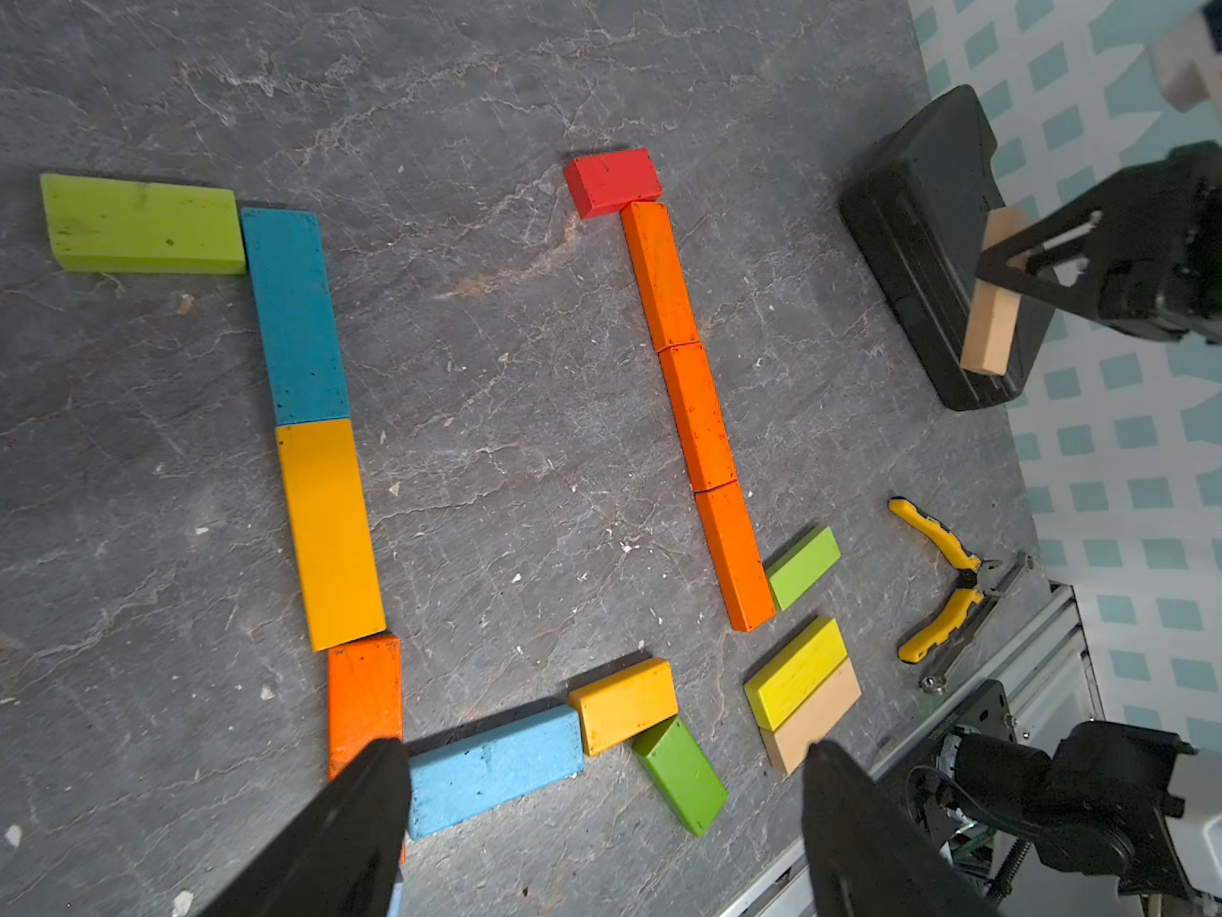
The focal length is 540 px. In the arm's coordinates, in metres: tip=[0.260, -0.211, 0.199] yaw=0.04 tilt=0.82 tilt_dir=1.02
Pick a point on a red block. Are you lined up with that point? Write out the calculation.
Red block: at (608, 178)
Spot straight below the gripper: (404, 654)
Error right in the picture ≈ 0.104 m
Error up in the picture ≈ 0.259 m
Picture right, in the arm's axes = (cos(yaw), sin(yaw)) = (cos(0.04), sin(0.04)) = (0.999, 0.040)
Picture up, in the arm's axes = (-sin(yaw), cos(yaw)) = (-0.040, 0.999)
Move = error right * picture right + error up * picture up = 0.104 * (0.999, 0.040) + 0.259 * (-0.040, 0.999) = (0.094, 0.263) m
Target = tip + move = (0.260, -0.211) + (0.094, 0.263) = (0.354, 0.052) m
Distance to move = sqrt(0.094^2 + 0.263^2) = 0.279 m
Lined up (within 0.02 m)? 0.279 >= 0.02, so no
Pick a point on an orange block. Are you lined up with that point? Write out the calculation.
Orange block: at (726, 516)
Spot straight below the gripper: (404, 654)
Error right in the picture ≈ 0.195 m
Error up in the picture ≈ 0.067 m
Picture right, in the arm's axes = (cos(yaw), sin(yaw)) = (cos(0.04), sin(0.04)) = (0.999, 0.040)
Picture up, in the arm's axes = (-sin(yaw), cos(yaw)) = (-0.040, 0.999)
Move = error right * picture right + error up * picture up = 0.195 * (0.999, 0.040) + 0.067 * (-0.040, 0.999) = (0.192, 0.075) m
Target = tip + move = (0.260, -0.211) + (0.192, 0.075) = (0.452, -0.136) m
Distance to move = sqrt(0.192^2 + 0.075^2) = 0.206 m
Lined up (within 0.02 m)? 0.206 >= 0.02, so no
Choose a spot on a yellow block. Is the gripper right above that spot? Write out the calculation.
Yellow block: at (319, 463)
Spot straight below the gripper: (404, 654)
Error right in the picture ≈ -0.040 m
Error up in the picture ≈ 0.077 m
Picture right, in the arm's axes = (cos(yaw), sin(yaw)) = (cos(0.04), sin(0.04)) = (0.999, 0.040)
Picture up, in the arm's axes = (-sin(yaw), cos(yaw)) = (-0.040, 0.999)
Move = error right * picture right + error up * picture up = -0.040 * (0.999, 0.040) + 0.077 * (-0.040, 0.999) = (-0.043, 0.075) m
Target = tip + move = (0.260, -0.211) + (-0.043, 0.075) = (0.217, -0.136) m
Distance to move = sqrt((-0.043)^2 + 0.075^2) = 0.086 m
Lined up (within 0.02 m)? 0.086 >= 0.02, so no
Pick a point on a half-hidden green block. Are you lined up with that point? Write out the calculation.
Half-hidden green block: at (122, 225)
Spot straight below the gripper: (404, 654)
Error right in the picture ≈ -0.116 m
Error up in the picture ≈ 0.157 m
Picture right, in the arm's axes = (cos(yaw), sin(yaw)) = (cos(0.04), sin(0.04)) = (0.999, 0.040)
Picture up, in the arm's axes = (-sin(yaw), cos(yaw)) = (-0.040, 0.999)
Move = error right * picture right + error up * picture up = -0.116 * (0.999, 0.040) + 0.157 * (-0.040, 0.999) = (-0.122, 0.152) m
Target = tip + move = (0.260, -0.211) + (-0.122, 0.152) = (0.138, -0.059) m
Distance to move = sqrt((-0.122)^2 + 0.152^2) = 0.195 m
Lined up (within 0.02 m)? 0.195 >= 0.02, so no
